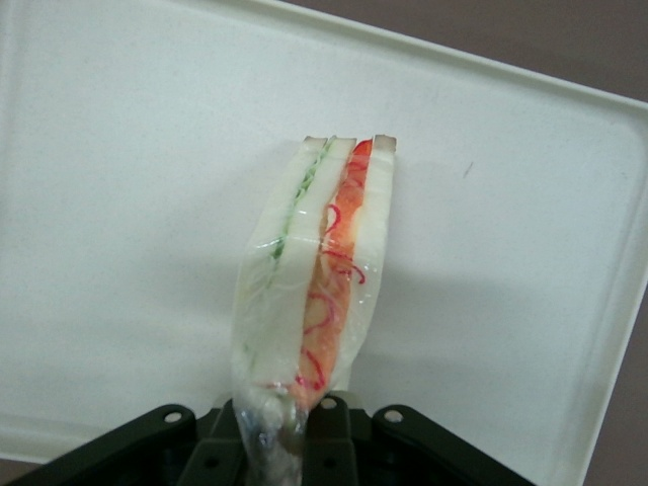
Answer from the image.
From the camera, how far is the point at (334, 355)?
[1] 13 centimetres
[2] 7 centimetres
[1]
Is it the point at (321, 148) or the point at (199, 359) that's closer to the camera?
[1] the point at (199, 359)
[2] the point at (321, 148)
[2]
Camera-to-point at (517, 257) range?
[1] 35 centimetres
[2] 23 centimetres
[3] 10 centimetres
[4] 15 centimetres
[2]
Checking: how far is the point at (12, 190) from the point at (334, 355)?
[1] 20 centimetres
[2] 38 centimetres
[1]
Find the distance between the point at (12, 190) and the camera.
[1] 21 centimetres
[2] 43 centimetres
[1]
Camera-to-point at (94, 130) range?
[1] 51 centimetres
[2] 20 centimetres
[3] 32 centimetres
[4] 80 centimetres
[2]
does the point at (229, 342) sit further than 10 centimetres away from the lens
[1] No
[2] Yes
[2]
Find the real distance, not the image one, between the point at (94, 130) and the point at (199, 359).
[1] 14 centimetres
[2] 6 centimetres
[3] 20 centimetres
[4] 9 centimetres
[1]
